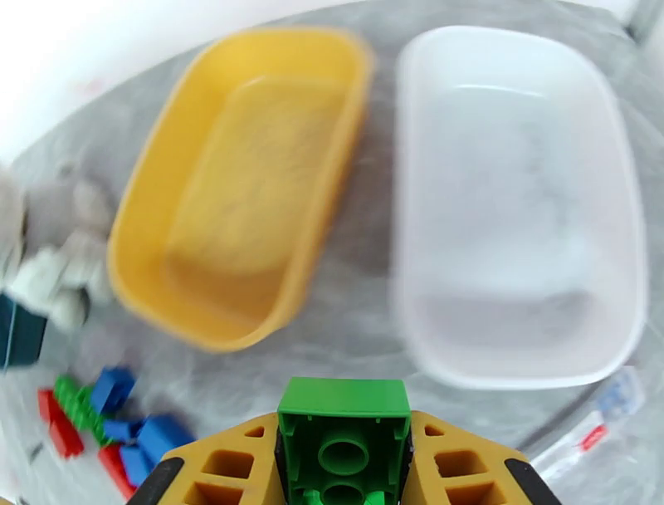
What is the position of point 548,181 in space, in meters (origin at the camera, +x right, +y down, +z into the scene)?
(0.162, -0.057, 0.234)

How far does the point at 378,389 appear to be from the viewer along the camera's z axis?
0.264 feet

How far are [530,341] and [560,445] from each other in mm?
85

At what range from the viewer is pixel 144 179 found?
9.56 inches

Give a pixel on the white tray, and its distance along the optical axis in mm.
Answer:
(618, 167), 174 mm

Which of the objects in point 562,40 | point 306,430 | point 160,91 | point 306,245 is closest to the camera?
point 306,430

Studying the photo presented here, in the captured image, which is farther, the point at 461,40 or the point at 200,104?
the point at 200,104

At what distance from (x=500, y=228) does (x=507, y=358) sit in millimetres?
93

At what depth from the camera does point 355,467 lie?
0.225 ft

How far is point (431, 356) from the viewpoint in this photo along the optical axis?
6.70 inches

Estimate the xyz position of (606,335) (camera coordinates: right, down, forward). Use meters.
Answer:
(0.174, 0.052, 0.172)

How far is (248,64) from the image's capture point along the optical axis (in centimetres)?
27.9

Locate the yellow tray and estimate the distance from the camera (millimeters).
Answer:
(249, 183), 281 millimeters

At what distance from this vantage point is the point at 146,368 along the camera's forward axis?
271mm

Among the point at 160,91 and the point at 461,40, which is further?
the point at 160,91

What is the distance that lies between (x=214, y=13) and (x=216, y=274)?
29.4cm

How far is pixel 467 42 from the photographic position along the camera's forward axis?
21.4 centimetres

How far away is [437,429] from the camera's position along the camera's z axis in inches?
3.06

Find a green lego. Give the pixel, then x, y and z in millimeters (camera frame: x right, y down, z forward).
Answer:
[343,424], at (1, 37, 71)

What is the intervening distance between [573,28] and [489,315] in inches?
13.56
